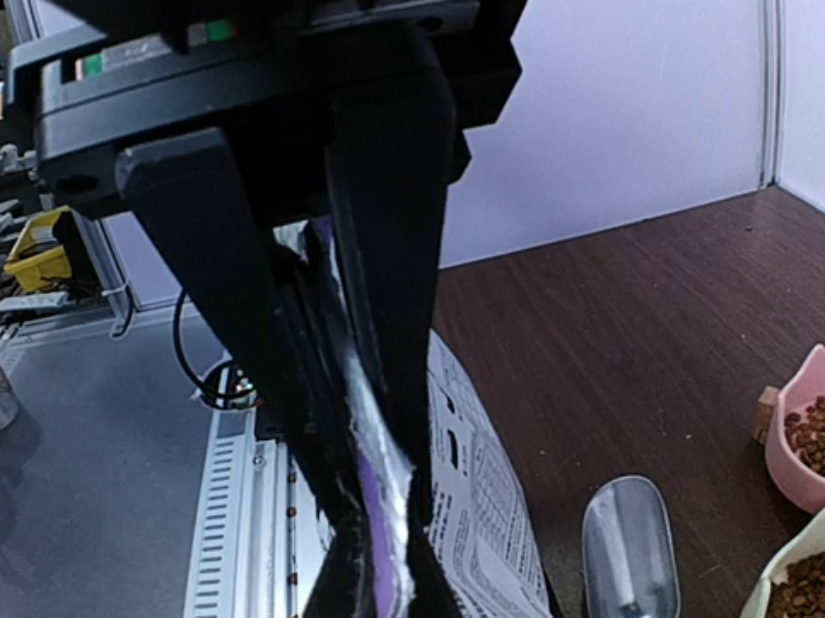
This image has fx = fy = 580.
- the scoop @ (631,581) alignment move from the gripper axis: right: 16cm / down: 24cm
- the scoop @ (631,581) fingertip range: 31cm
